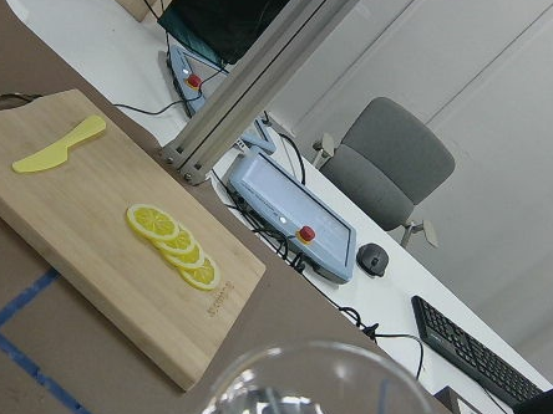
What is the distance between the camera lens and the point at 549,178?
2.579 metres

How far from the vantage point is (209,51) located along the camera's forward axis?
1.650 metres

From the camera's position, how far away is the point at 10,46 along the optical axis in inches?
27.86

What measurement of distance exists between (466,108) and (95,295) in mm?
2315

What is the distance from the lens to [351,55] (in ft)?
8.358

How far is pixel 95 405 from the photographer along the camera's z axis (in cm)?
44.9

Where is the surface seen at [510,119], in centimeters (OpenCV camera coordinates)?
(101.9, -38.2, 251.8)

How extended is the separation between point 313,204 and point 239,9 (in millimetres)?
693

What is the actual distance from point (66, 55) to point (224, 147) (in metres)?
0.459

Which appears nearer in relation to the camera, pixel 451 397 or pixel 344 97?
pixel 451 397

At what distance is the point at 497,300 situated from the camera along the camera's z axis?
2835 millimetres

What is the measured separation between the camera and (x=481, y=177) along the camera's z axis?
8.664ft

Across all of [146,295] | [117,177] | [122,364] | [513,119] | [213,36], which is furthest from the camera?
[513,119]

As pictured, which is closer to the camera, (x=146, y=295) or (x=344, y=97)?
(x=146, y=295)

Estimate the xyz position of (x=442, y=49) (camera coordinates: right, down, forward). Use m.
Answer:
(0.715, -0.681, 2.461)

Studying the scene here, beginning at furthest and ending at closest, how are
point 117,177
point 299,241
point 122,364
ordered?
point 299,241 → point 117,177 → point 122,364

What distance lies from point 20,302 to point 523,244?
2.627 metres

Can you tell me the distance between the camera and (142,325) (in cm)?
51.7

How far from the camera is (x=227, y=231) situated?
72.1 centimetres

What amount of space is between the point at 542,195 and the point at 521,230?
0.189m

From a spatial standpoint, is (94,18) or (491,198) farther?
(491,198)

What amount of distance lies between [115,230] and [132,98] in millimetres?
550

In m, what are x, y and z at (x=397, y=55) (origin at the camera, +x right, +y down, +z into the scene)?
(0.532, -0.667, 2.508)
